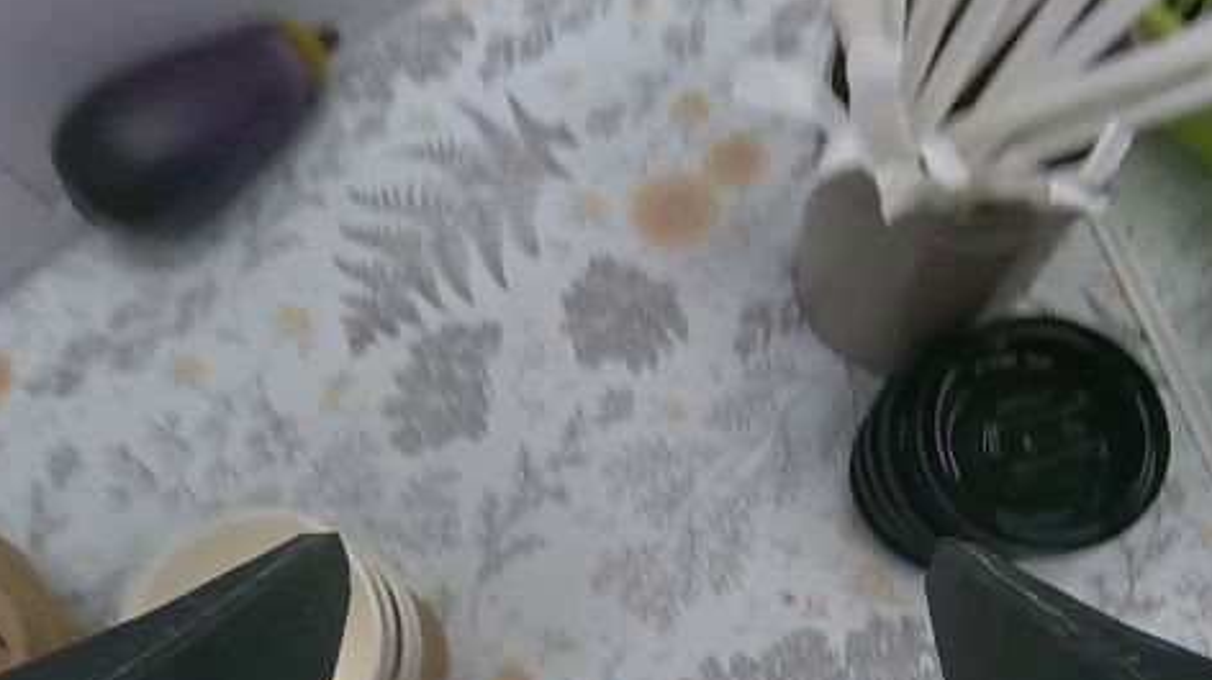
What would you say the width of the round black lid at (1041,424) is?
a) 2.9 cm
b) 15.9 cm
c) 5.1 cm
d) 9.0 cm
Answer:
d
Distance, the takeout coffee cup at (396,660) to the round black lid at (1041,424)?
a) 24.7 cm
b) 11.3 cm
Answer:
a
How far is the round black lid at (1041,424) from me, looking through this camera?
a) 37.5 cm
b) 21.3 cm
Answer:
a
